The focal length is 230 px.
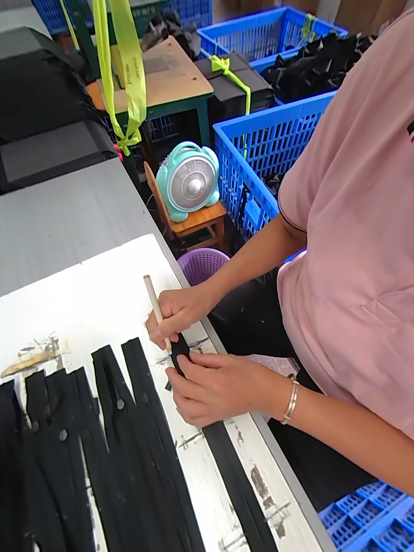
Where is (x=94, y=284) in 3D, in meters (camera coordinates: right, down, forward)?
(-0.209, 0.017, 0.436)

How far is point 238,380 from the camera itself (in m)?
0.286

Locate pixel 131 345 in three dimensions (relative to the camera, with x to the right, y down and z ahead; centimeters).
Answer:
(-12.5, 11.4, 38.3)

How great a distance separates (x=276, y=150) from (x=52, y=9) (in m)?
1.922

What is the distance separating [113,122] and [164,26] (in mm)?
428

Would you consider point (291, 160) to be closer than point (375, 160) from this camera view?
No

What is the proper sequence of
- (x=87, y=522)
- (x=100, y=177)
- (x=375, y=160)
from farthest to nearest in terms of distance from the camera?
(x=100, y=177), (x=87, y=522), (x=375, y=160)

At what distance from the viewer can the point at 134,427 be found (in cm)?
32.1

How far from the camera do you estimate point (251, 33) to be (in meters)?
1.747

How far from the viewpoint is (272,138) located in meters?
1.036

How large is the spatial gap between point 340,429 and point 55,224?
2.028 ft

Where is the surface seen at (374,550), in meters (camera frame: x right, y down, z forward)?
(0.403, 0.661, 0.547)

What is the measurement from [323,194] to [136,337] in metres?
0.340

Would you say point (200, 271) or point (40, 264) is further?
point (200, 271)

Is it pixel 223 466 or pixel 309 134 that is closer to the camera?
pixel 223 466

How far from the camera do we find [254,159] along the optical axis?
1089 mm

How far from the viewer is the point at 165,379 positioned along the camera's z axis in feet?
1.159

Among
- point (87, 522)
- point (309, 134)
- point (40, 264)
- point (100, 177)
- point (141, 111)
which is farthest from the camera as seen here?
point (309, 134)

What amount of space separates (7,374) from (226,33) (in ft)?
7.739

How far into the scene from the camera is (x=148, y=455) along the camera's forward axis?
1.012 feet

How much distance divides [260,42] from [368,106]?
7.579 feet

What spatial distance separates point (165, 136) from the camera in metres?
1.533

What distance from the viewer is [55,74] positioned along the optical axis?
551 millimetres
